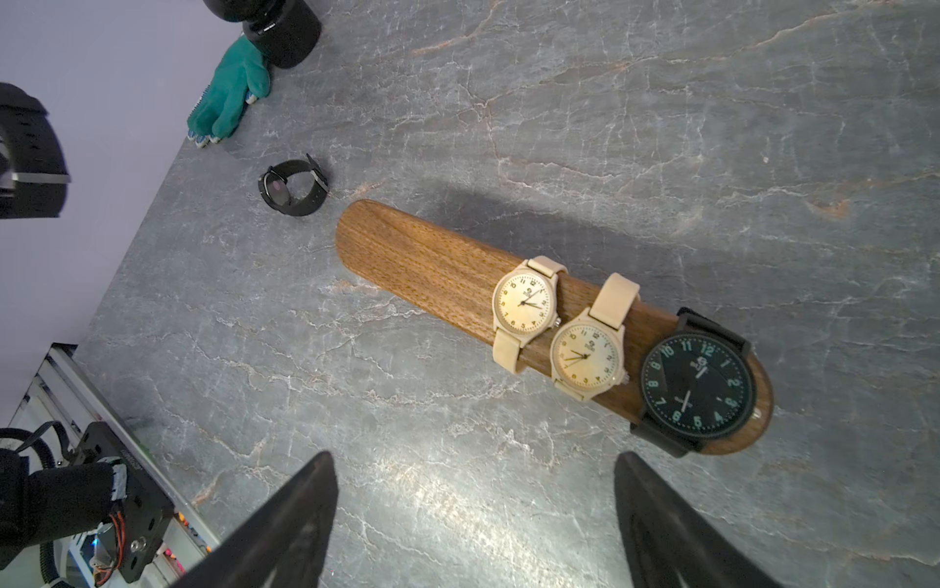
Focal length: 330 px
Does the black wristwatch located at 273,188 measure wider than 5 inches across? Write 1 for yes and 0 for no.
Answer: 0
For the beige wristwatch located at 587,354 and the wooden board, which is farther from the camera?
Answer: wooden board
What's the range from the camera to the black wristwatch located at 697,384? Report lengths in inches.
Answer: 5.2
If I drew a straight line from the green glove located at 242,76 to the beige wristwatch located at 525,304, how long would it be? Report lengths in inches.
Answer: 21.9
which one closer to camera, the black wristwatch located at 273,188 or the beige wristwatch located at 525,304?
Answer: beige wristwatch
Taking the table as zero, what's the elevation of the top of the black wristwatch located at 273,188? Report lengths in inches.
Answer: 1.4
